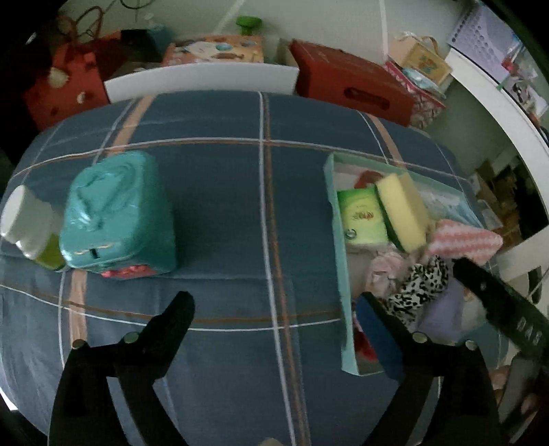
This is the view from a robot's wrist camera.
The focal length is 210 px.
[request] So how far away from us is the spot at pixel 146,203 in this picture?
[reply] 10.8 cm
[request] So how far away from us is the spot at pixel 336,276 in this picture?
[reply] 19.6 cm
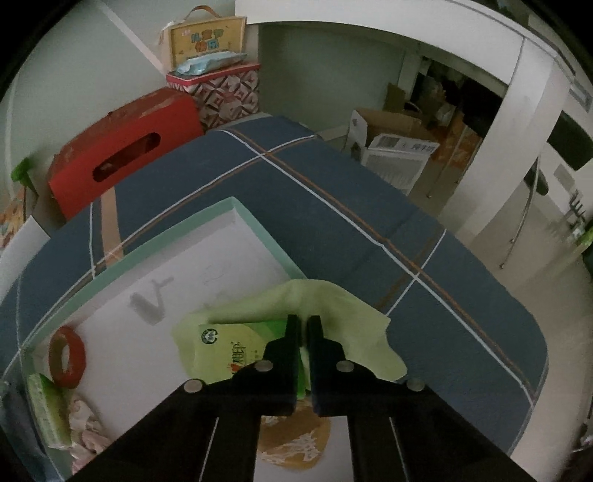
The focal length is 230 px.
[request] So how far away from us is the spot at pixel 479,141 in this picture?
[reply] 94.3 cm
[request] So how far away from us is the spot at pixel 172,268 in this picture?
[reply] 17.0 cm
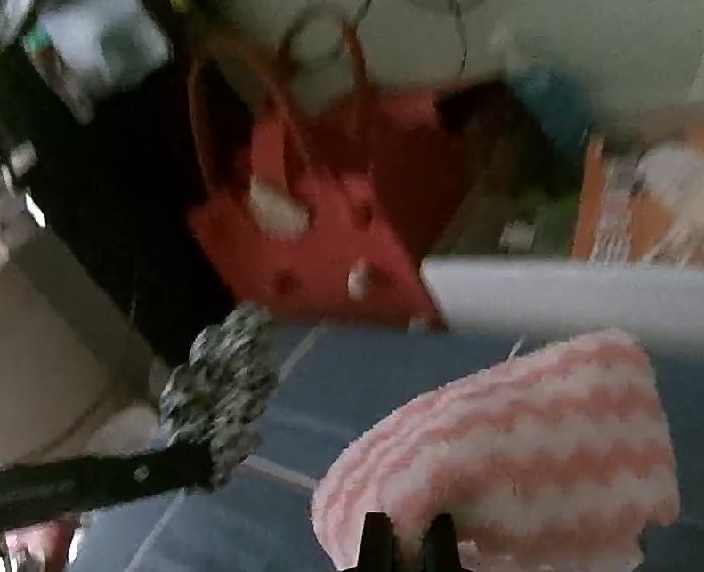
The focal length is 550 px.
[request] So how far away from us is the spot at pixel 381,562 in this picture?
[reply] 9.3 cm
[request] So how far away from us is the spot at pixel 205,358 in this picture?
[reply] 25.1 cm
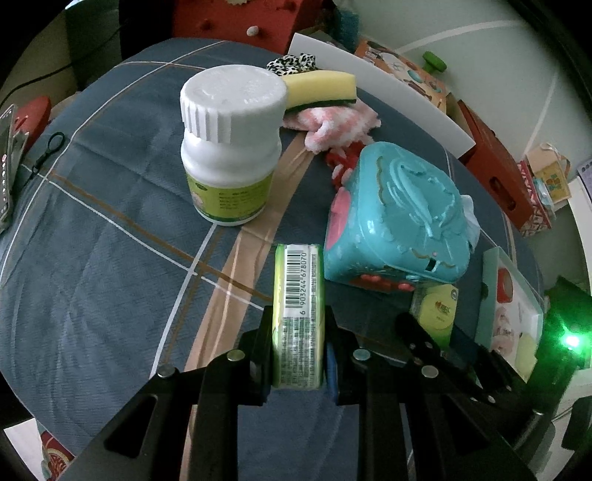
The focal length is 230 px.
[request] So how far away from us is the spot at pixel 293,222 in this picture?
[reply] 17.7 cm
[request] So how far away from us is the spot at pixel 453,177 in this picture?
[reply] 28.1 cm
